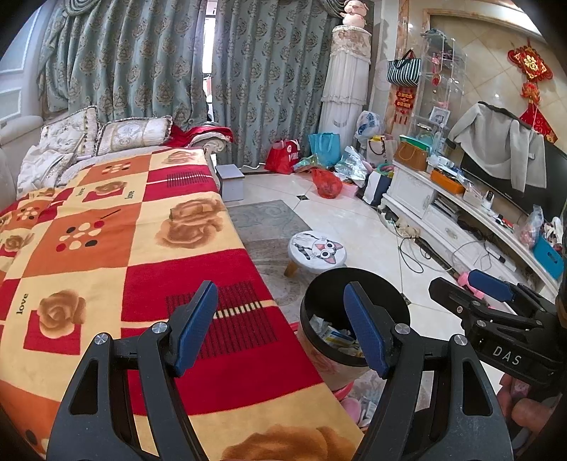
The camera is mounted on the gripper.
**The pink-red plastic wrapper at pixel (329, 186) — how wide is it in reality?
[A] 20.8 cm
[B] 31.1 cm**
A

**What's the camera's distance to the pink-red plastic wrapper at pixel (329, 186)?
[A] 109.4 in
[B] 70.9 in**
B

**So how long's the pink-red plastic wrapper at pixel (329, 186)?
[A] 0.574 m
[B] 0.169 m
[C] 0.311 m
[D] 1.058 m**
C

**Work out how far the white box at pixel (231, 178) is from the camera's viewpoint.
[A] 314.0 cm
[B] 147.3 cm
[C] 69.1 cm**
B

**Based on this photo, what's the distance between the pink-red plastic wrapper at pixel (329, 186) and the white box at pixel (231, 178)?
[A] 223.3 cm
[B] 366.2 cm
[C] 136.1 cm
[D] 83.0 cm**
D

